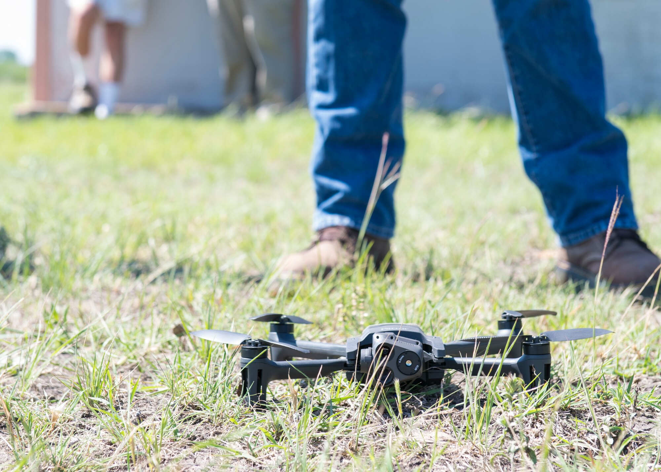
Relative to the camera, the drone arm at [505, 365] sits at a depth of 1.21m.
Relative to the camera, the drone at [392, 352] sits at a depth of 1.17m.
Relative to the camera, the black propeller blade at [503, 341] sits at a depth of 1.26m.
Relative to the camera, the jean cuff at [350, 223] sits at a depth of 1.71m.
Relative to the camera, the brown leather shoe at [333, 254] sits at a depth of 1.67m.
Relative to the camera, the spot at [315, 381] sits at a depth of 1.23m.
